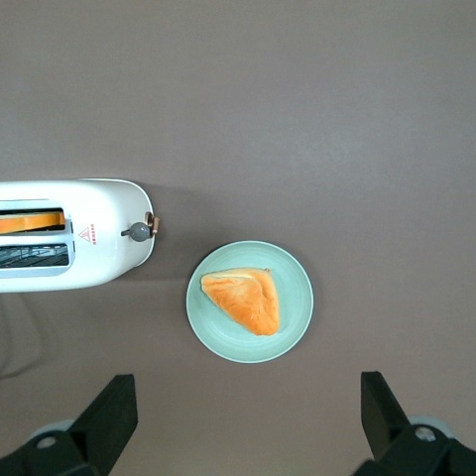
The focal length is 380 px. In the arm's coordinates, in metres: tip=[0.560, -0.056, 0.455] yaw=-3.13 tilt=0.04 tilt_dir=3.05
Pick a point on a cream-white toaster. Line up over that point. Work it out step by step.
Cream-white toaster: pixel (49, 235)
Where the gripper would land: (259, 234)
Gap right in the picture ~ -0.242 m
Gap up in the picture ~ 0.024 m
Picture right, in the arm's axes = (cos(yaw), sin(yaw)) = (cos(-3.13), sin(-3.13)) = (-1.000, -0.012)
Picture up, in the arm's axes = (-sin(yaw), cos(yaw)) = (0.012, -1.000)
Move = gap right * picture right + gap up * picture up = -0.242 * (-1.000, -0.012) + 0.024 * (0.012, -1.000) = (0.242, -0.021) m
Goal = tip + move = (0.560, -0.056) + (0.242, -0.021) = (0.802, -0.077) m
Distance to move = sqrt(0.242**2 + (-0.021)**2) = 0.243 m
Lined up already (within 0.02 m)? 0.243 >= 0.02, so no
